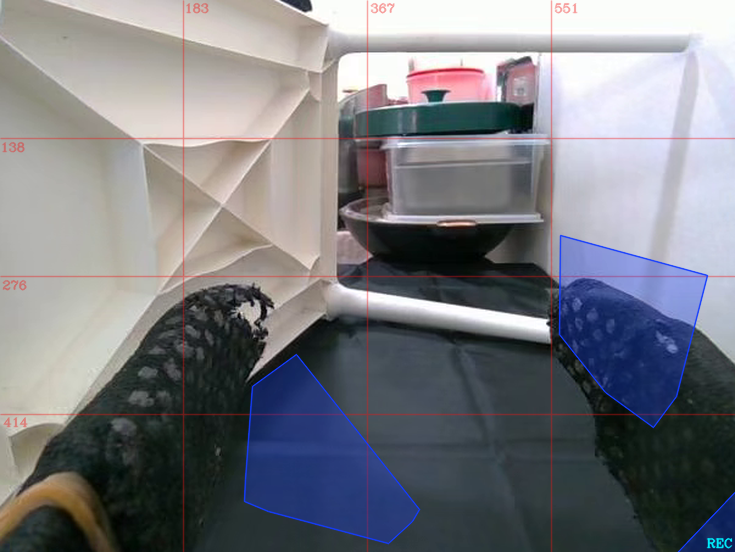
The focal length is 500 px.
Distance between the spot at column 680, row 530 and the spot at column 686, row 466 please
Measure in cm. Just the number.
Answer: 0.9
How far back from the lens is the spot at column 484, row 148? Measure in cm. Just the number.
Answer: 86.6
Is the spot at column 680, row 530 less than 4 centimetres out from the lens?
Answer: no
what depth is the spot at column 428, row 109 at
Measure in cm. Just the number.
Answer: 88.4
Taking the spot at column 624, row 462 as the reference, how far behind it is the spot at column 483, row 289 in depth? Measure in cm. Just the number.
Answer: 70.5
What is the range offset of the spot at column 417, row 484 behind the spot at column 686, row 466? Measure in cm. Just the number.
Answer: 29.0
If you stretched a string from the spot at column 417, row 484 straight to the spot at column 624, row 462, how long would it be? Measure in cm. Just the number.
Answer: 30.0
